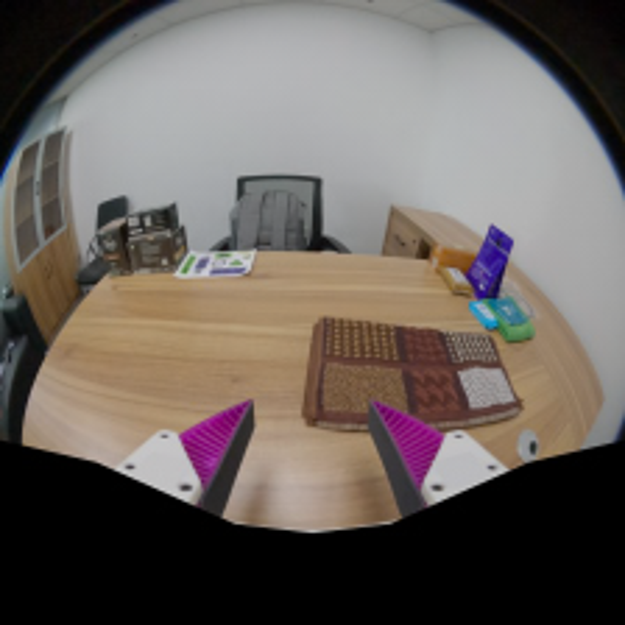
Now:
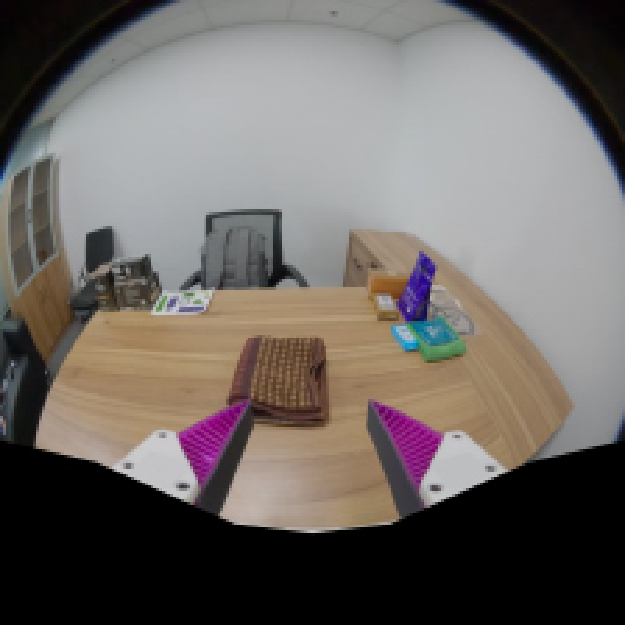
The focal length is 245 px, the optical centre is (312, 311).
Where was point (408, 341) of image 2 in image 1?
[489, 319]
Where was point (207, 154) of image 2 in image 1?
[237, 121]
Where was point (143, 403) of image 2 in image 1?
[163, 395]
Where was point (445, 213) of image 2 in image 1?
[488, 196]
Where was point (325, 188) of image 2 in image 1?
[362, 162]
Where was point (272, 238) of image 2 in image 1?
[311, 206]
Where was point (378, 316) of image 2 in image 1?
[452, 290]
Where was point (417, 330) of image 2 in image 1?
[494, 308]
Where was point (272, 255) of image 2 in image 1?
[311, 224]
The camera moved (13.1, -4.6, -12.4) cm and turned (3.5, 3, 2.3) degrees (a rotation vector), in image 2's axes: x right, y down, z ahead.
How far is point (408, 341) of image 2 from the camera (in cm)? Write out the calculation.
In image 1: (489, 319)
Lens distortion: too large to triangulate
Depth: about 58.0 cm
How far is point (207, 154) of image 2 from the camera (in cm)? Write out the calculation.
In image 1: (237, 121)
Lens distortion: too large to triangulate
Depth: about 130.8 cm
